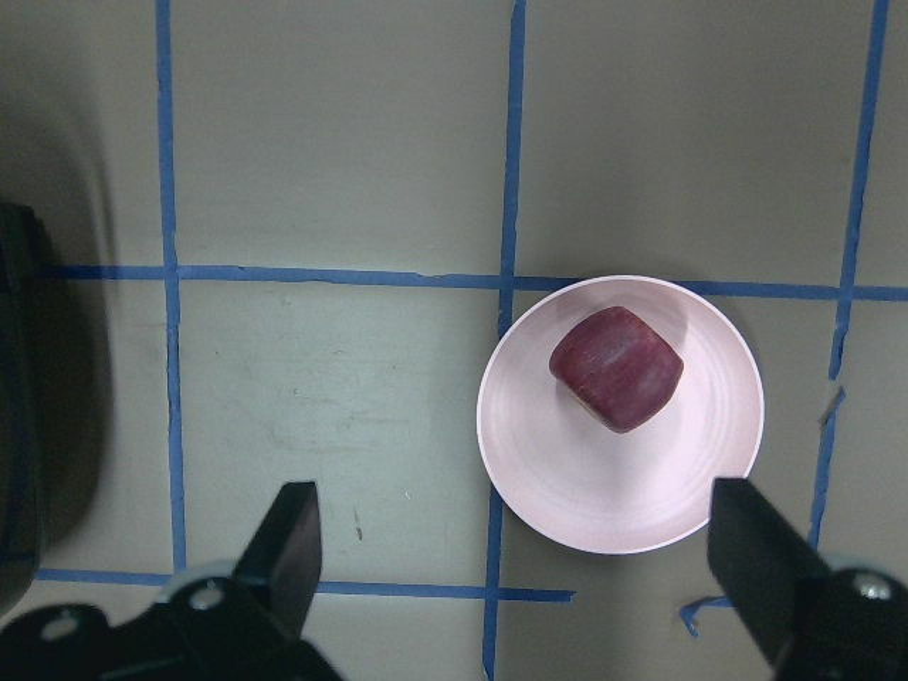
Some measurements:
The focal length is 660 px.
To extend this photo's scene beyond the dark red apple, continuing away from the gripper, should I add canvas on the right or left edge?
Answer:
right
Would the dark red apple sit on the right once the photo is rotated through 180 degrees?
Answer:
no
